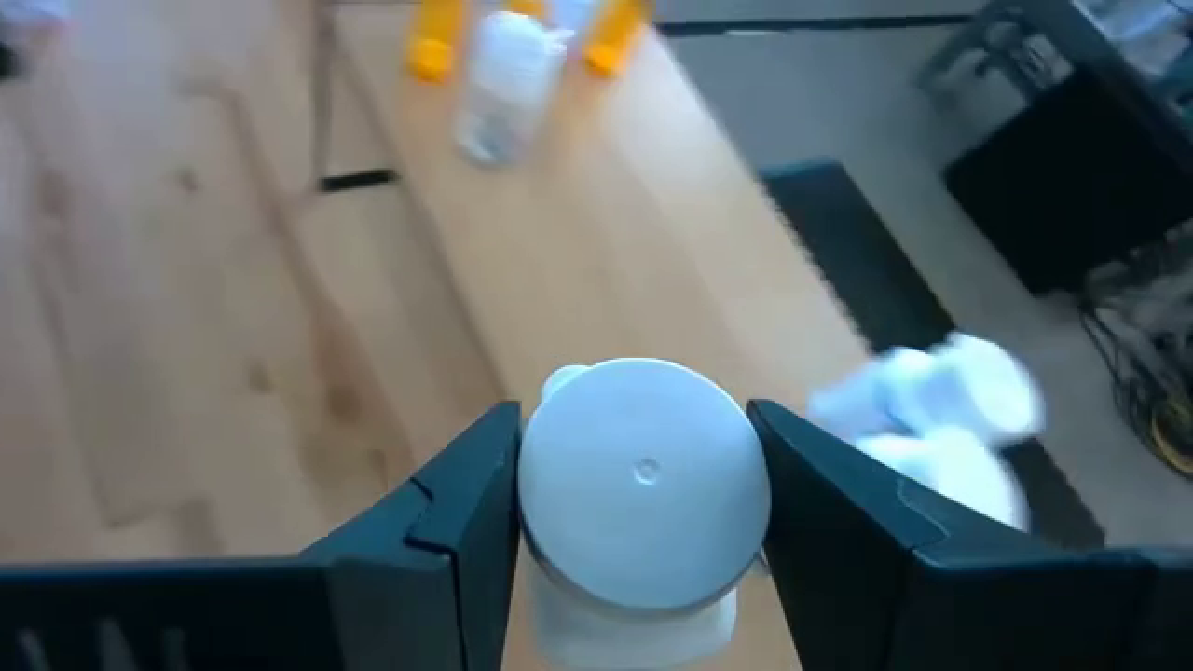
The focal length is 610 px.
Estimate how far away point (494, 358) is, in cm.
24.6
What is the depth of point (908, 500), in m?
0.072
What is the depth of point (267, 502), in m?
0.320
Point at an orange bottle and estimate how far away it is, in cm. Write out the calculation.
Pixel: (437, 36)
Edge pixels: (413, 31), (460, 43)
Size in pixels = sqrt((460 - 413)^2 + (43 - 31)^2) = 49 px
Physical size: about 2.2 cm
Distance from the camera = focal length * physical size / size in pixels = 610 * 2.2 / 49 = 27.4 cm
